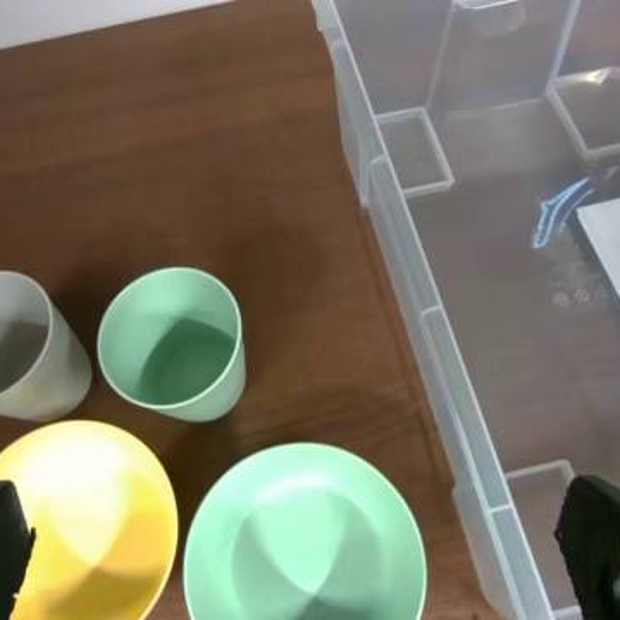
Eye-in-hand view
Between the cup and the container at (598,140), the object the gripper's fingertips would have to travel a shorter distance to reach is the cup.
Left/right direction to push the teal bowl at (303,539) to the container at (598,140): right.
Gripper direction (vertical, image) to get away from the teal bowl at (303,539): up.
